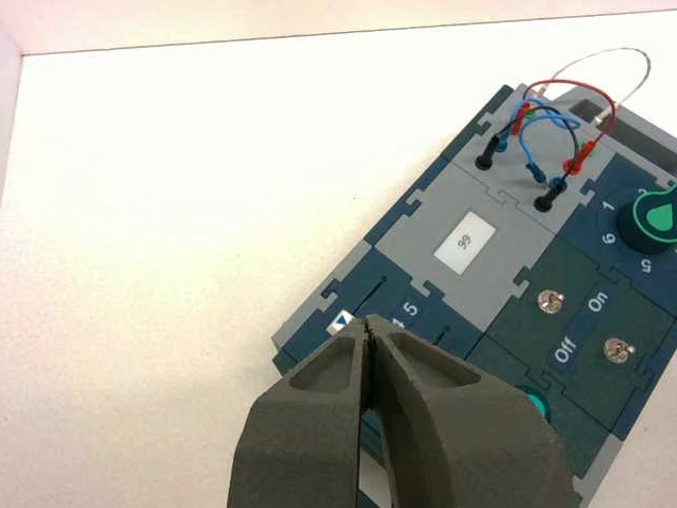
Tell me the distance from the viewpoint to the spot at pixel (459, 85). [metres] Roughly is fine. 0.52
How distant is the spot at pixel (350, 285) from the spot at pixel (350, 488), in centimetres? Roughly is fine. 27
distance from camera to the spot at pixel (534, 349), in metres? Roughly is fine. 0.32
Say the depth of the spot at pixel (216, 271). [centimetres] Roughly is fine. 43
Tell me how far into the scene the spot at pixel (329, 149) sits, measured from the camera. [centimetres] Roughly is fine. 48
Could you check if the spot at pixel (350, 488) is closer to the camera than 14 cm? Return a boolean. True
